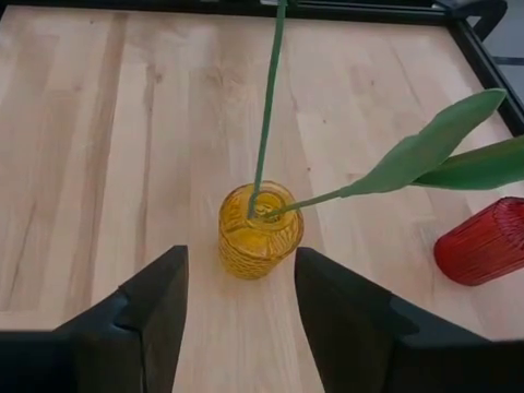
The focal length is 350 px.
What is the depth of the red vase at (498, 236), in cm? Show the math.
Actual size ~ 6.2 cm
Endpoints: (487, 207), (512, 271)
Size in the image = sqrt((512 - 487)**2 + (271 - 207)**2) = 69 px
Distance from the camera = focal length * actual size / size in the image = 350 * 6.2 / 69 = 31.4 cm
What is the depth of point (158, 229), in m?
0.37
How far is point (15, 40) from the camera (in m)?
0.50
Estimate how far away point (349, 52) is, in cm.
54.3
